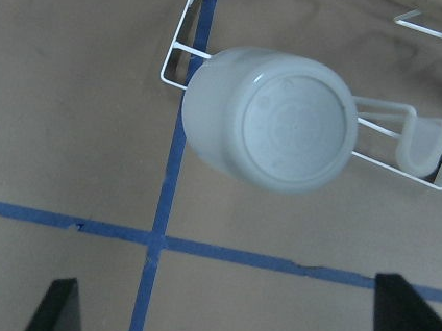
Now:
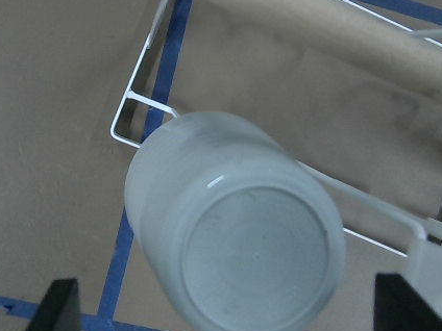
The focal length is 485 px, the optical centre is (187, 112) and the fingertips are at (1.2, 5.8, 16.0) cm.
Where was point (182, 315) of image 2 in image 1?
[244, 171]
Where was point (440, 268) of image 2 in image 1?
[427, 135]
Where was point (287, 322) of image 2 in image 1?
[318, 172]
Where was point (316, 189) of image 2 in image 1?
[336, 79]
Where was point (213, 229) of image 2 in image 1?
[264, 106]
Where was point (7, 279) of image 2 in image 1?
[78, 202]
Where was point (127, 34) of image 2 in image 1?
out of view
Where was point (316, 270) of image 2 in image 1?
[338, 134]
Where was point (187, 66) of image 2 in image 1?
[221, 20]
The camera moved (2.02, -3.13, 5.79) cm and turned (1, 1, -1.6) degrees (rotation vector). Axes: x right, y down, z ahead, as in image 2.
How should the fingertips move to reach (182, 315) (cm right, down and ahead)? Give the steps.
Match in image 1: (244, 171)
Lens distortion: small
Without the rotation = (244, 171) rotated by (-1, -1, 1.6) degrees = (234, 181)
Parallax in y = 181 − 315 = -134 px
Pixels from centre = 181 − 112 = 69 px
Depth = (focal length × move down − pixels from centre × move ahead) ÷ parallax = (485 × (-3.13) − 69 × 5.79) ÷ (-134) = (-1518.05 − 399.51) ÷ (-134) = -1917.56 ÷ (-134) = 14.3 cm
Right of the camera = (x − centre x) × depth ÷ focal length = (182 − 187) × 14.3 ÷ 485 = -0.1 cm
Down from the camera = (y − centre y) × depth ÷ focal length = (315 − 112) × 14.3 ÷ 485 = 6.0 cm
Offset = (right, down, depth) − fingertips = (-0.1, 6.0, 14.3) − (1.2, 5.8, 16.0) = (-1.3, 0.2, -1.7) cm
Would closing now pinch that exact spot? yes
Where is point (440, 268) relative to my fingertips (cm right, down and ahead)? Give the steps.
Match in image 1: (427, 135)
Lens distortion: small
Without the rotation = (427, 135) rotated by (-1, -1, 1.6) degrees = (416, 150)
Parallax in y = 150 − 268 = -118 px
Pixels from centre = 150 − 112 = 38 px
Depth = (focal length × move down − pixels from centre × move ahead) ÷ parallax = (485 × (-3.13) − 38 × 5.79) ÷ (-118) = (-1518.05 − 220.02) ÷ (-118) = -1738.07 ÷ (-118) = 14.7 cm
Right of the camera = (x − centre x) × depth ÷ focal length = (440 − 187) × 14.7 ÷ 485 = 7.7 cm
Down from the camera = (y − centre y) × depth ÷ focal length = (268 − 112) × 14.7 ÷ 485 = 4.7 cm
Offset = (right, down, depth) − fingertips = (7.7, 4.7, 14.7) − (1.2, 5.8, 16.0) = (6.5, -1.1, -1.3) cm
Would closing now pinch that exact spot? no
